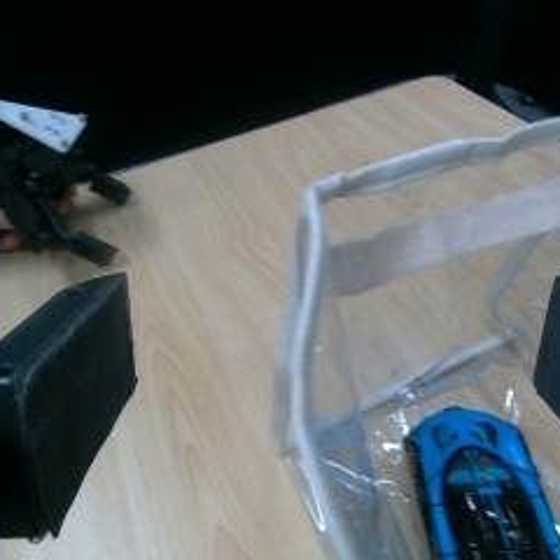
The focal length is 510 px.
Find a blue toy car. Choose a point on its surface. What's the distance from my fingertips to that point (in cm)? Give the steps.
Where the fingertips would meet: at (323, 309), depth ≈ 11.2 cm
Blue toy car: at (477, 484), depth ≈ 27.9 cm
Ahead = object depth - fingertip depth = 27.9 - 11.2 = 16.7 cm
Right of the fingertips ≈ 9.8 cm
Down from the fingertips ≈ 10.7 cm
Distance = sqrt(ahead^2 + right^2 + down^2) = sqrt(16.7^2 + 9.8^2 + 10.7^2) = 22.1 cm
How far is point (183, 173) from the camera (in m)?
0.581
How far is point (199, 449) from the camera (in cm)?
33.7
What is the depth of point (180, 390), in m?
0.371
